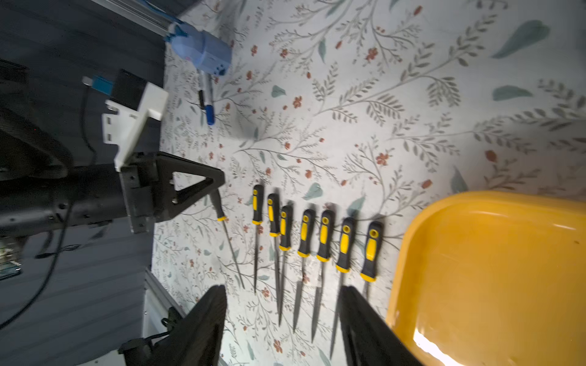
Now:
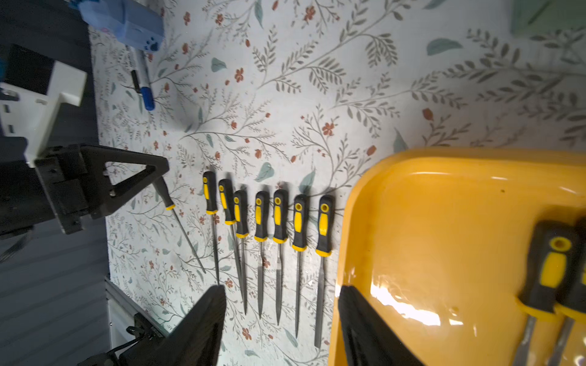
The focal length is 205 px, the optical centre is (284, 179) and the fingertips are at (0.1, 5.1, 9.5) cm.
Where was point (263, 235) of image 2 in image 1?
[306, 251]
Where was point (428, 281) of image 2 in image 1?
[481, 325]
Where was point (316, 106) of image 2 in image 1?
[372, 137]
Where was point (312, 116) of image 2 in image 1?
[366, 145]
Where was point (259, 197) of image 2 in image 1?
[307, 215]
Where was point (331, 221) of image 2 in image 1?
[378, 247]
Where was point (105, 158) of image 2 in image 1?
[173, 168]
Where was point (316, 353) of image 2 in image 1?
out of view
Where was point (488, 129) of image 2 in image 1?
[560, 177]
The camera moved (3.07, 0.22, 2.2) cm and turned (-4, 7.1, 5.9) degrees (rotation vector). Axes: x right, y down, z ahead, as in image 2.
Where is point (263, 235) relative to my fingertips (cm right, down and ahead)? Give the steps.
Match in image 1: (306, 251)
Lens distortion: small
Without the rotation = (306, 251) rotated by (4, -7.1, -5.9) degrees = (287, 234)
Parallax in x = 287 - 263 = 24 px
Pixels from centre = 287 - 284 = 3 px
Depth = (focal length × move right - pixels from centre × move ahead) / parallax = (205 × 3.07 - 3 × 2.2) / 24 = (629.35 - 6.6) / 24 = 622.75 / 24 = 25.9 cm
Right of the camera ≈ -2.6 cm
Down from the camera ≈ 6.6 cm
Offset = (right, down, depth) - fingertips = (-2.6, 6.6, 25.9) - (0.1, 5.1, 9.5) = (-2.7, 1.5, 16.4) cm
Between the fingers? no
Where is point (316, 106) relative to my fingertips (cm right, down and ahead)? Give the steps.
Match in image 1: (372, 137)
Lens distortion: small
Without the rotation = (372, 137) rotated by (4, -7.1, -5.9) degrees = (339, 117)
Parallax in x = 339 - 316 = 23 px
Pixels from centre = 339 - 284 = 55 px
Depth = (focal length × move right - pixels from centre × move ahead) / parallax = (205 × 3.07 - 55 × 2.2) / 23 = (629.35 - 121) / 23 = 508.35 / 23 = 22.1 cm
Right of the camera ≈ 3.5 cm
Down from the camera ≈ -7.3 cm
Offset = (right, down, depth) - fingertips = (3.5, -7.3, 22.1) - (0.1, 5.1, 9.5) = (3.4, -12.4, 12.6) cm
Between the fingers? no
